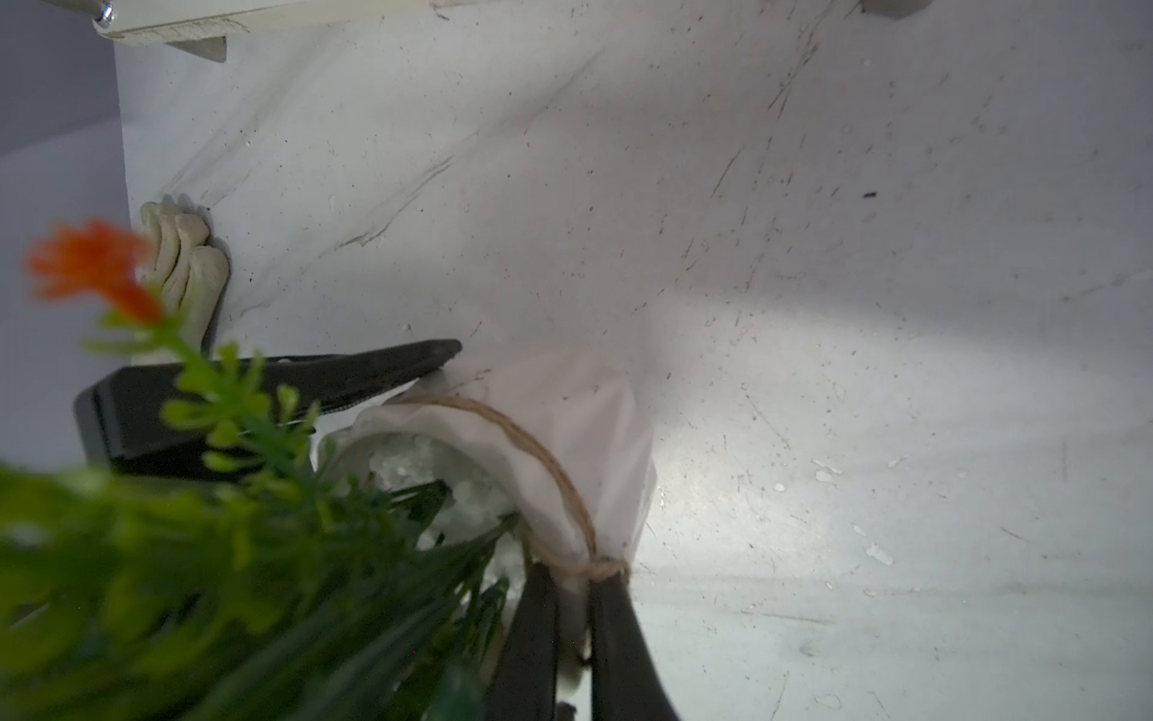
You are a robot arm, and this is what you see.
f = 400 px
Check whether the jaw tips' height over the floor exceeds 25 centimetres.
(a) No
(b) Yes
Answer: (a)
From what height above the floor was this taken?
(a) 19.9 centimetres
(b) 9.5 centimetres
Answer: (a)
